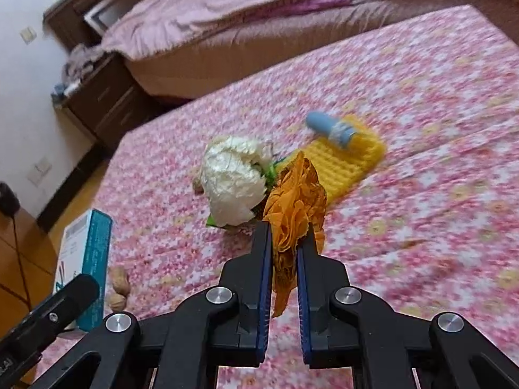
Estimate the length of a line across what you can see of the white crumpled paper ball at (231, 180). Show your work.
Real size: about 6.9 cm
Edges: (218, 226), (245, 136)
Size in pixels = sqrt((245 - 218)^2 + (226 - 136)^2) = 94 px
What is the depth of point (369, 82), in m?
0.32
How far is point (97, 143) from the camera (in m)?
1.67
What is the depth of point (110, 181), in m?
0.44
